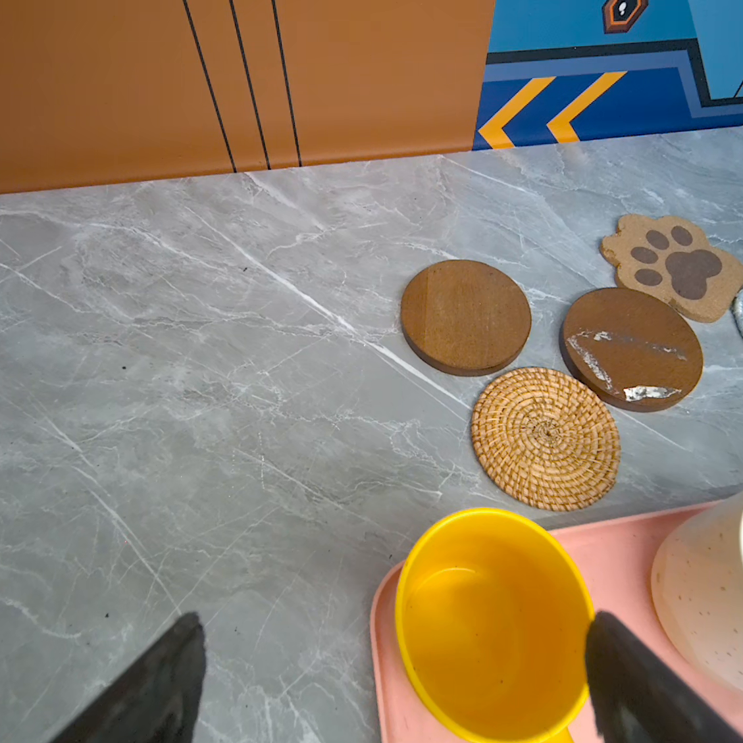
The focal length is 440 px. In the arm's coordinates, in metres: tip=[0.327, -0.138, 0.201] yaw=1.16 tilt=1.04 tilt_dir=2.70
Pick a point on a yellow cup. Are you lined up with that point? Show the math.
Yellow cup: at (493, 604)
Where the gripper would land if lowered vertically: (380, 674)
Offset right in the picture ≈ 0.067 m
Offset up in the picture ≈ 0.031 m
Picture right, in the arm's axes = (cos(yaw), sin(yaw)) = (cos(1.16), sin(1.16)) = (0.399, 0.917)
Picture up, in the arm's axes = (-sin(yaw), cos(yaw)) = (-0.917, 0.399)
Move = offset right · picture right + offset up · picture up = 0.067 · (0.399, 0.917) + 0.031 · (-0.917, 0.399) = (-0.002, 0.074) m
New position = tip + move = (0.327, -0.138) + (-0.002, 0.074) = (0.325, -0.064) m
Length of the move = √((-0.002)² + 0.074²) = 0.074 m
Lined up (within 0.02 m)? 0.074 ≥ 0.02, so no
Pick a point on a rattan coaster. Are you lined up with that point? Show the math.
Rattan coaster: at (541, 426)
Where the gripper would land if lowered vertically: (380, 674)
Offset right in the picture ≈ 0.118 m
Offset up in the picture ≈ 0.144 m
Picture right, in the arm's axes = (cos(yaw), sin(yaw)) = (cos(1.16), sin(1.16)) = (0.399, 0.917)
Picture up, in the arm's axes = (-sin(yaw), cos(yaw)) = (-0.917, 0.399)
Move = offset right · picture right + offset up · picture up = 0.118 · (0.399, 0.917) + 0.144 · (-0.917, 0.399) = (-0.085, 0.166) m
New position = tip + move = (0.327, -0.138) + (-0.085, 0.166) = (0.242, 0.028) m
Length of the move = √((-0.085)² + 0.166²) = 0.186 m
Lined up (within 0.02 m)? 0.186 ≥ 0.02, so no
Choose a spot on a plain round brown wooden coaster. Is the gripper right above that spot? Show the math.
Plain round brown wooden coaster: at (462, 305)
Where the gripper would land if lowered vertically: (380, 674)
Offset right in the picture ≈ 0.068 m
Offset up in the picture ≈ 0.247 m
Picture right, in the arm's axes = (cos(yaw), sin(yaw)) = (cos(1.16), sin(1.16)) = (0.399, 0.917)
Picture up, in the arm's axes = (-sin(yaw), cos(yaw)) = (-0.917, 0.399)
Move = offset right · picture right + offset up · picture up = 0.068 · (0.399, 0.917) + 0.247 · (-0.917, 0.399) = (-0.199, 0.161) m
New position = tip + move = (0.327, -0.138) + (-0.199, 0.161) = (0.128, 0.023) m
Length of the move = √((-0.199)² + 0.161²) = 0.256 m
Lined up (within 0.02 m)? 0.256 ≥ 0.02, so no
